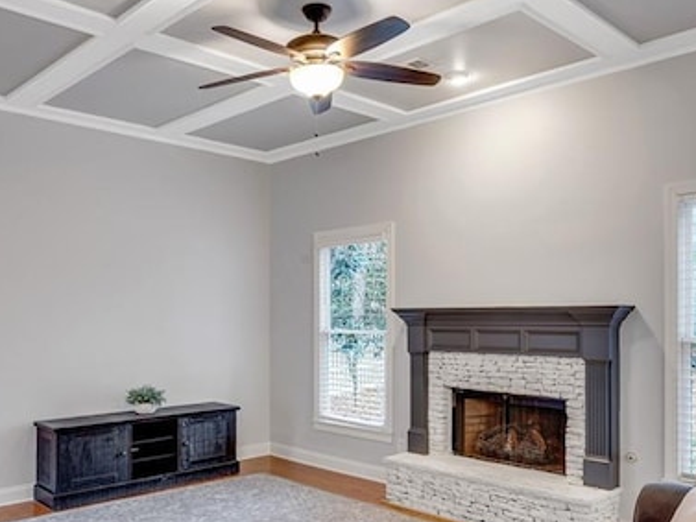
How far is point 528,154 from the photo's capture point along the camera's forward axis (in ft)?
17.7

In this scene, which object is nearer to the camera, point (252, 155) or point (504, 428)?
point (504, 428)

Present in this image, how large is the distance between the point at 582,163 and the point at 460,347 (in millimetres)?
1711

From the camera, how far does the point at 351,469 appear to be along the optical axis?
21.3 ft

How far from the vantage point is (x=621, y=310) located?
4.66m

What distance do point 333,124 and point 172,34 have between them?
91.5 inches

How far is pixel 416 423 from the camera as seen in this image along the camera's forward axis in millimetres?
5828

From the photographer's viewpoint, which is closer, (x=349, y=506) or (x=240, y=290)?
(x=349, y=506)

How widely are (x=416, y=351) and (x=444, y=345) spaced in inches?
11.2

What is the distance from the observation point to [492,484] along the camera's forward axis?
15.9 feet

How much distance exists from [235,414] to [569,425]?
3182 mm

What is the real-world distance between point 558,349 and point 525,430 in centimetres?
78

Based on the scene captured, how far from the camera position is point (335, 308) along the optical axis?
694 centimetres

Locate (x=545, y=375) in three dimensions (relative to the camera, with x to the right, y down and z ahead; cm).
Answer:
(147, 86, 509)

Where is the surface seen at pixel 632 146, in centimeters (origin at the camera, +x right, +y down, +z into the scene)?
(195, -78, 483)

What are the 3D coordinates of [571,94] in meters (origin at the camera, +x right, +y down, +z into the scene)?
(1.63, -1.21, 5.15)

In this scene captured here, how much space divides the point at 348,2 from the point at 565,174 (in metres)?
2.19

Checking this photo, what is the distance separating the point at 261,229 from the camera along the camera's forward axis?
7.53m

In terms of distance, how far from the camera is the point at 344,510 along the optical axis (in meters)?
5.24

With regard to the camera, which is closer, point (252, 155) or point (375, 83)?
point (375, 83)

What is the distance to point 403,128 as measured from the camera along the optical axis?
6272 mm
